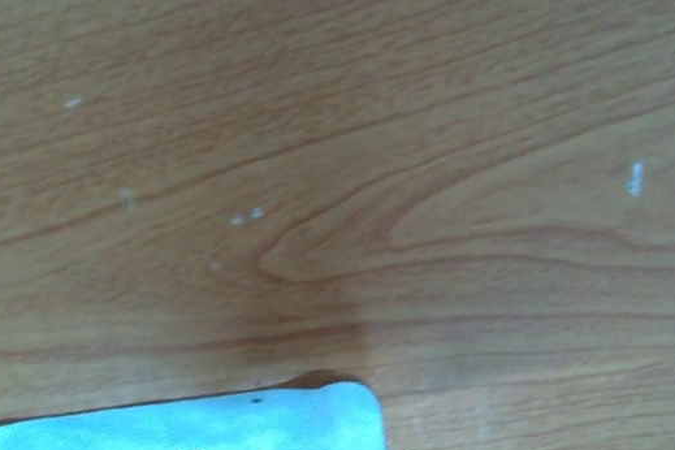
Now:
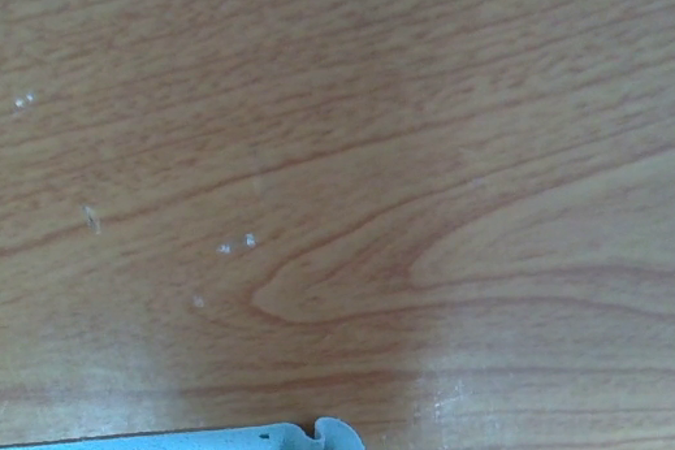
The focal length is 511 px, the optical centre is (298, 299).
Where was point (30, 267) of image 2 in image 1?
[74, 240]
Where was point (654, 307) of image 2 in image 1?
[590, 261]
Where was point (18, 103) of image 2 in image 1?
[68, 105]
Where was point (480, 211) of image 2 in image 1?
[443, 184]
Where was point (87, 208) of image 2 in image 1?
[123, 190]
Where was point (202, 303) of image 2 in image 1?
[218, 267]
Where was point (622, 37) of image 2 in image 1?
[546, 43]
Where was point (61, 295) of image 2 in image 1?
[100, 264]
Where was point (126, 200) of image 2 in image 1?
[155, 182]
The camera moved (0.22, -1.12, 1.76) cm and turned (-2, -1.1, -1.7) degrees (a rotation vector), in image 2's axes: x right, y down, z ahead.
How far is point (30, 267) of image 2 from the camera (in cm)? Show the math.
Match in image 1: (74, 240)
Lens distortion: small
With the camera's turn undone = (74, 240) rotated by (2, 1.1, 1.7) degrees = (87, 216)
Shift in x = 87 - 30 = 57 px
Pixels from centre = 87 - 298 = -211 px
Depth = (focal length × move right - pixels from centre × move ahead) / shift = (511 × 0.22 - (-211) × 1.76) / 57 = (112.42 - (-371.36)) / 57 = 483.78 / 57 = 8.5 cm
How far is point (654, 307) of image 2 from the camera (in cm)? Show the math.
Match in image 1: (590, 261)
Lens distortion: small
With the camera's turn undone = (590, 261) rotated by (2, 1.1, 1.7) degrees = (605, 251)
Shift in y = 251 - 307 = -56 px
Pixels from centre = 251 - 299 = -48 px
Depth = (focal length × move down - pixels from centre × move ahead) / shift = (511 × (-1.12) - (-48) × 1.76) / (-56) = (-572.32 - (-84.48)) / (-56) = -487.84 / (-56) = 8.7 cm
